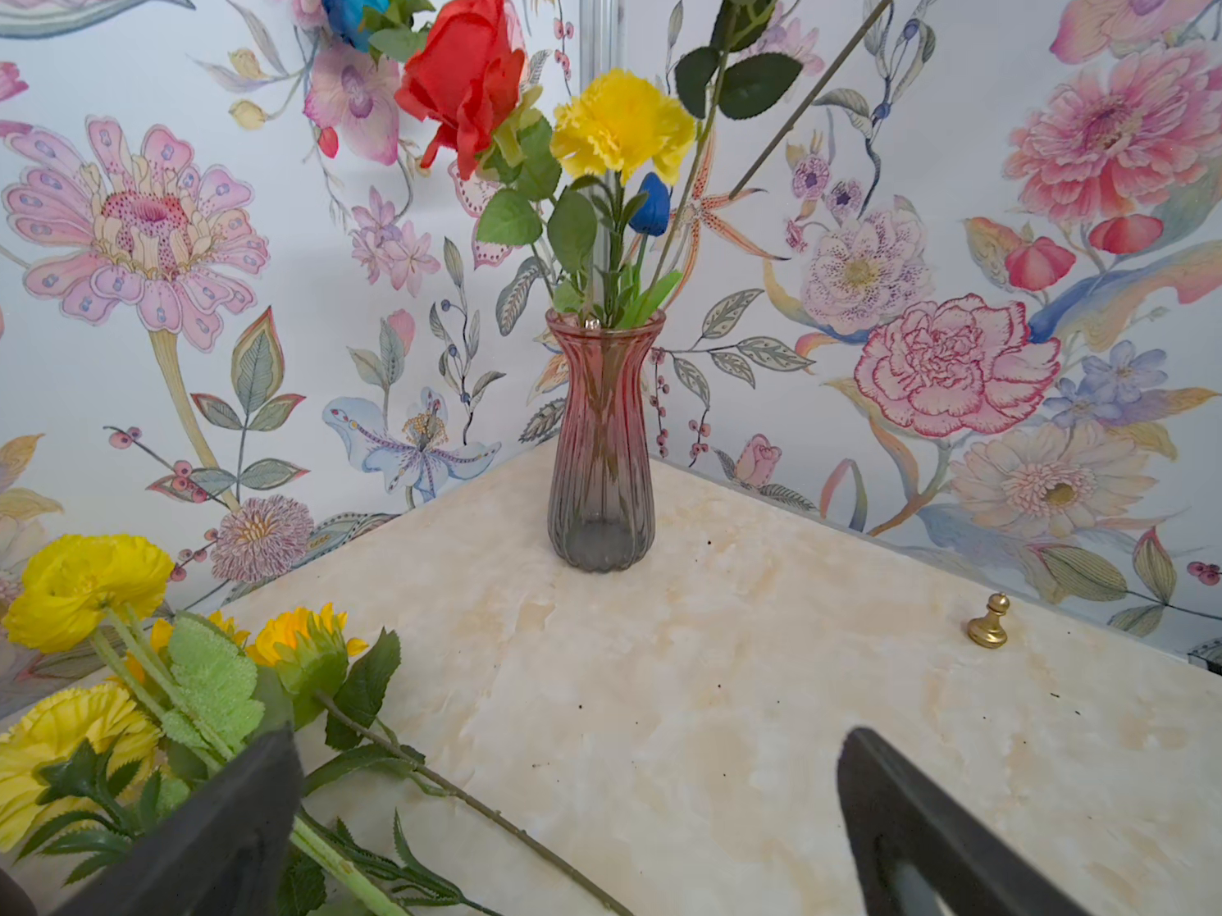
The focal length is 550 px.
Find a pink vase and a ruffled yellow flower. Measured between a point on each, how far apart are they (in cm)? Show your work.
Pink vase: pixel (603, 495), depth ~ 47.7 cm
Ruffled yellow flower: pixel (624, 126), depth ~ 28.6 cm
Difference in the image plane ~ 19.4 cm
Depth difference = 47.7 - 28.6 = 19.1 cm
Straight-line distance = sqrt(difference in the image plane**2 + depth difference**2) = sqrt(19.4**2 + 19.1**2) = 27.2 cm
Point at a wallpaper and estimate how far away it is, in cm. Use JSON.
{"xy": [148, 287], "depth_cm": 40.2}
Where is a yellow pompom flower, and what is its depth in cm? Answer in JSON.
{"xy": [94, 574], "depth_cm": 29.6}
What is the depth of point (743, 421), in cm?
69.0
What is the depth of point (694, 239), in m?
0.658
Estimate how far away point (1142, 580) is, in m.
0.483
